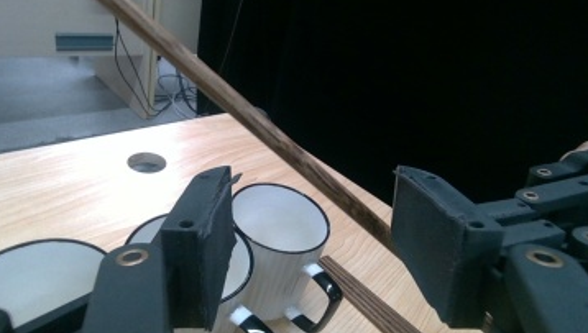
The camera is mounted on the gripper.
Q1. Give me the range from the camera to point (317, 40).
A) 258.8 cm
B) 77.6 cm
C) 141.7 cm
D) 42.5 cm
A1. C

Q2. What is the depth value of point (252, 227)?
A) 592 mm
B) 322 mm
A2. B

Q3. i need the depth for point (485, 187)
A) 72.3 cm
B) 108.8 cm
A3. B

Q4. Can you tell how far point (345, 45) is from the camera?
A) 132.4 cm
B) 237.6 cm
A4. A

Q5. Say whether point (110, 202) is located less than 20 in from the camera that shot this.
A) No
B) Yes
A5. B

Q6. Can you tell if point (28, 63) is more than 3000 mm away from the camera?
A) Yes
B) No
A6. B

